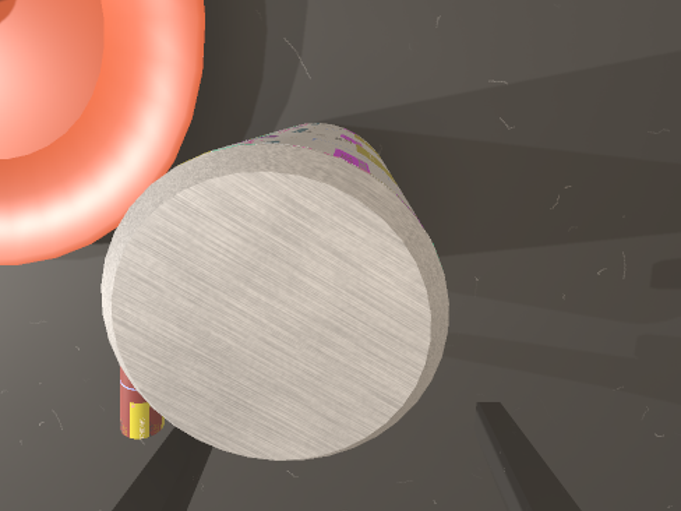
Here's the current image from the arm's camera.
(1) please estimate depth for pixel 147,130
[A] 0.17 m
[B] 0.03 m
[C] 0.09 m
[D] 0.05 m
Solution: A
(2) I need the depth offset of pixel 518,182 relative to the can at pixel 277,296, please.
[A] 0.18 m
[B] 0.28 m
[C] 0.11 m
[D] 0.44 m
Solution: C
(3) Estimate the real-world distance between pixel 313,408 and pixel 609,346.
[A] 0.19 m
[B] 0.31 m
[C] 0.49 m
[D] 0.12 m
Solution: A
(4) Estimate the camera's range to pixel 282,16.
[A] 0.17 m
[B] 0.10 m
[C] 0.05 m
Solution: A
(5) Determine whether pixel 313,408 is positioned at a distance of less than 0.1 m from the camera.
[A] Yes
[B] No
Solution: A
